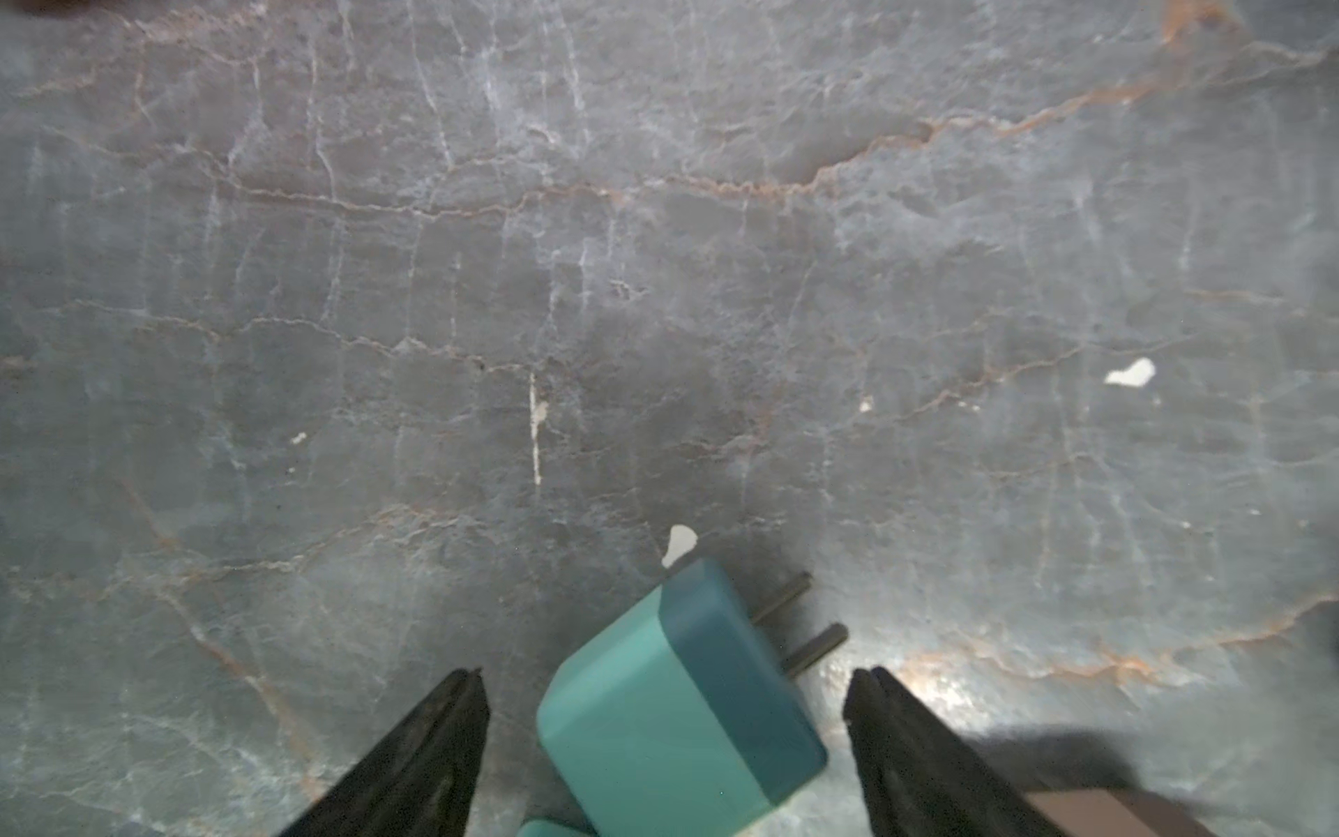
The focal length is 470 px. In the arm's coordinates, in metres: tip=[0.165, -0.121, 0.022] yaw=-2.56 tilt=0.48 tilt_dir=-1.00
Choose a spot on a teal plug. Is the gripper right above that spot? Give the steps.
Teal plug: at (653, 740)
Going straight down, the gripper lands at: (665, 688)
Gap right in the picture ≈ -0.001 m
Gap up in the picture ≈ -0.007 m
Picture right, in the arm's axes = (cos(yaw), sin(yaw)) = (cos(-2.56), sin(-2.56)) = (-0.836, -0.549)
Picture up, in the arm's axes = (-sin(yaw), cos(yaw)) = (0.549, -0.836)
Move = gap right × picture right + gap up × picture up = -0.001 × (-0.836, -0.549) + (-0.007) × (0.549, -0.836) = (-0.003, 0.006) m
Goal = tip + move = (0.165, -0.121) + (-0.003, 0.006) = (0.162, -0.115) m
Length of the move = √((-0.003)² + 0.006²) = 0.007 m
Lined up (within 0.02 m)? 0.007 < 0.02, so yes
